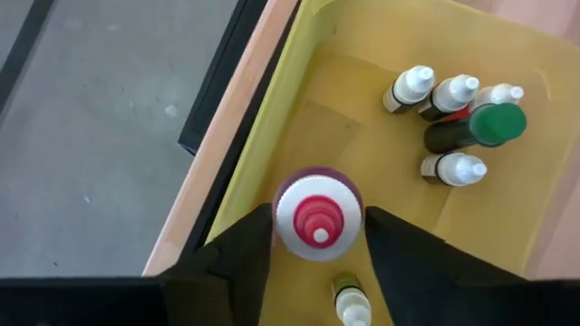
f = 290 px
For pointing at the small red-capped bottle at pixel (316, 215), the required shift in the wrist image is up.
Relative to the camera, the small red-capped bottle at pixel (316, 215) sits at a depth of 8.9cm.
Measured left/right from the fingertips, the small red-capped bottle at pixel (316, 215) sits 0.3cm to the left.
